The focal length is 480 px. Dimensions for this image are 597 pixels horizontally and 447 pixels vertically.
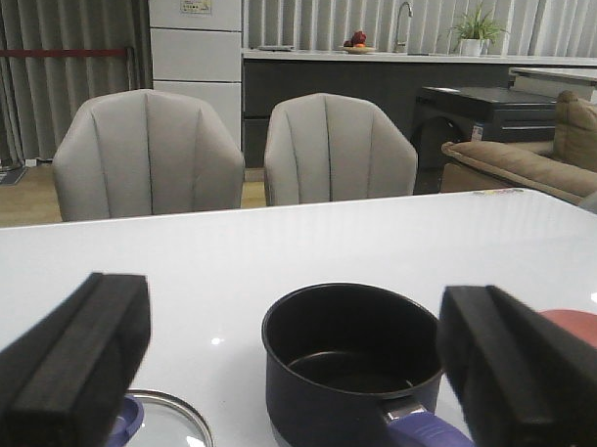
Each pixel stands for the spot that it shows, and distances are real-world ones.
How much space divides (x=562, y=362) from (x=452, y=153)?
197.7 cm

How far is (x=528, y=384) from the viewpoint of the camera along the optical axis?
7.8cm

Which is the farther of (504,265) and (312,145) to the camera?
(312,145)

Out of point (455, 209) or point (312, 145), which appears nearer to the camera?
point (455, 209)

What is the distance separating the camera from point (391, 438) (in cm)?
36.3

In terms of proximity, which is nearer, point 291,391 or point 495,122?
point 291,391

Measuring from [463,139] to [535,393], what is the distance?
2.24m

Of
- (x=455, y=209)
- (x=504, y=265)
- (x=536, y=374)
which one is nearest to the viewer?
(x=536, y=374)

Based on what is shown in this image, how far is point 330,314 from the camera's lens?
52.2cm

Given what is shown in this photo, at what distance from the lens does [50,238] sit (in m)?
0.80

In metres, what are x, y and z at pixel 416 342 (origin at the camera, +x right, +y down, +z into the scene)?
(0.116, 0.117, 0.479)

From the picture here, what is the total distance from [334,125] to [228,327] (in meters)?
1.00

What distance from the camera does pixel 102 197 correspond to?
127.5 cm

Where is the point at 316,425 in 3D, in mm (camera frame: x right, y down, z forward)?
(14, 162, 396)

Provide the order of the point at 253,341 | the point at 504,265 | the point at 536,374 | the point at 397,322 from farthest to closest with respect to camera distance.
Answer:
1. the point at 504,265
2. the point at 253,341
3. the point at 397,322
4. the point at 536,374

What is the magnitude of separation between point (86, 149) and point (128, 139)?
12.1 cm

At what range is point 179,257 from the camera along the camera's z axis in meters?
0.76

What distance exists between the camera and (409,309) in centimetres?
48.1

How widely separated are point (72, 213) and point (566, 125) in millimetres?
1709

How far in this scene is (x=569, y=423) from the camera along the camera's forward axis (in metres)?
0.07

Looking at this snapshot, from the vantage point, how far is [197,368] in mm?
520

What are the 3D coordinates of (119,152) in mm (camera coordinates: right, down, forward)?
(-484, -194, 1296)

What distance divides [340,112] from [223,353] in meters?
1.07
